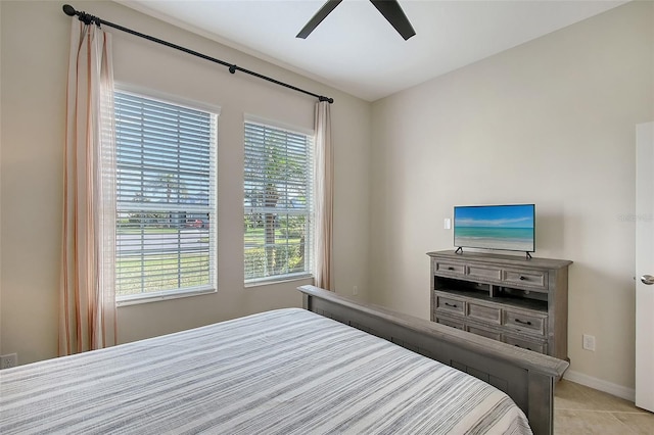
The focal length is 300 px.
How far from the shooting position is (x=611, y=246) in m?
2.26

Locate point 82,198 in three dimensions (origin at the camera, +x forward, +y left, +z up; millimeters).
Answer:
(2014, 1657, 128)

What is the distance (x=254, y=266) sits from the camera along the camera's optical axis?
9.86 ft

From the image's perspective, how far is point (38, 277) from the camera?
1954mm

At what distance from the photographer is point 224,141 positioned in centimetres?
276

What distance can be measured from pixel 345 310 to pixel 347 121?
267cm

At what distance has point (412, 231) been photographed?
3.59 metres

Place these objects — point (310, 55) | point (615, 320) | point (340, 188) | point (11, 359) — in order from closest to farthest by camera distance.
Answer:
point (11, 359), point (615, 320), point (310, 55), point (340, 188)

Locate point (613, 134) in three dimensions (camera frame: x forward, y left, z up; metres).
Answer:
(2.26, -2.18, 0.63)

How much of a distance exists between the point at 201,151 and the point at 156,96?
532 mm

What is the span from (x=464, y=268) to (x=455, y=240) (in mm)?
381

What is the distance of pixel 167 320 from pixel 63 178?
4.20ft

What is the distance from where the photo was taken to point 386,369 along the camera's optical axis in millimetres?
1188

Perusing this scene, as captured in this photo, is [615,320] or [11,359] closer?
[11,359]

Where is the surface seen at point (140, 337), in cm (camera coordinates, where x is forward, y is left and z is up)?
(231, 145, -93)

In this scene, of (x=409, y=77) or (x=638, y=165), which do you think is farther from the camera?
(x=409, y=77)

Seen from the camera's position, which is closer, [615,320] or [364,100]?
[615,320]

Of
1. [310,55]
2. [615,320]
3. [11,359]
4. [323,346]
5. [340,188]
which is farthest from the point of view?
[340,188]

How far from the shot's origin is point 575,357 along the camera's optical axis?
7.86 ft

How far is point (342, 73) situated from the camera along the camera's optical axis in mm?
3293

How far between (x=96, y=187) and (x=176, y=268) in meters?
0.85

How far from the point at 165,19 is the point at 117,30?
0.39 m

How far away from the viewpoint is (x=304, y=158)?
11.2 ft
